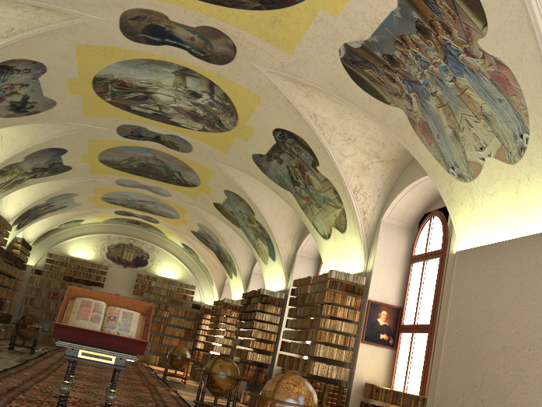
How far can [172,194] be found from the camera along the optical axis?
2923 cm

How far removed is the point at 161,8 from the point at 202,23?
0.82m

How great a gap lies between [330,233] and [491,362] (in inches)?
347

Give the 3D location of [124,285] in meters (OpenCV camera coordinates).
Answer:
(-8.46, 4.75, 39.87)

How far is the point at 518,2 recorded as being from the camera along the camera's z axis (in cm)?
847

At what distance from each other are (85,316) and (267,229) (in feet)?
48.8

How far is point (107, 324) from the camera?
950 cm

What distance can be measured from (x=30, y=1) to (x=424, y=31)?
728 centimetres

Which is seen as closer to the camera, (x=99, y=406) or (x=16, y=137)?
(x=99, y=406)

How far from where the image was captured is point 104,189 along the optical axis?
101 ft

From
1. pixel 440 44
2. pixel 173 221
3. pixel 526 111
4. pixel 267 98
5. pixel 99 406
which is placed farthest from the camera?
pixel 173 221

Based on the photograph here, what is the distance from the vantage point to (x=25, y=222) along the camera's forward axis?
32.3 m

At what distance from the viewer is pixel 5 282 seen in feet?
103

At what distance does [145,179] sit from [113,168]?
1636mm

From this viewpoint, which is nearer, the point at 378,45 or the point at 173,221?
the point at 378,45

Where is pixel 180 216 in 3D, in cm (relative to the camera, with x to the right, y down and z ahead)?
(-434, 63, 3299)

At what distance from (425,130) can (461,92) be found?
60.3 inches

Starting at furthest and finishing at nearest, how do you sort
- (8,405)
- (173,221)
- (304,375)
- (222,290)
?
(222,290) → (173,221) → (304,375) → (8,405)

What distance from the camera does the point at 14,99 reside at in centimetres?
1751

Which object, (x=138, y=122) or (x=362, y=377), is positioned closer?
(x=362, y=377)

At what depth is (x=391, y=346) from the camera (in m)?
15.9

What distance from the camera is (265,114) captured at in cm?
1649

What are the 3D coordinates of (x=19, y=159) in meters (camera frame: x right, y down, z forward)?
(-8.27, -1.43, 22.80)
